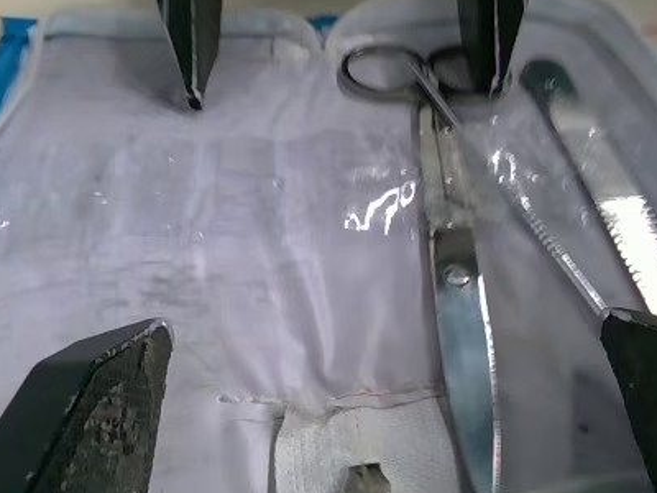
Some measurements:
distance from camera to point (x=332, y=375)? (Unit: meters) 0.110 meters
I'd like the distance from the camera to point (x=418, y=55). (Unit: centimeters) 18.0 centimeters
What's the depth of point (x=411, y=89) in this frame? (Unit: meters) 0.168 meters
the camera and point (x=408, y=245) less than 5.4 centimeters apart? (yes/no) No
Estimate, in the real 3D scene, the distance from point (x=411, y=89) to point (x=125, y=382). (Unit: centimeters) 11.5 centimeters
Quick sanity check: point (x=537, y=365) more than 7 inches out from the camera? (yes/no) No
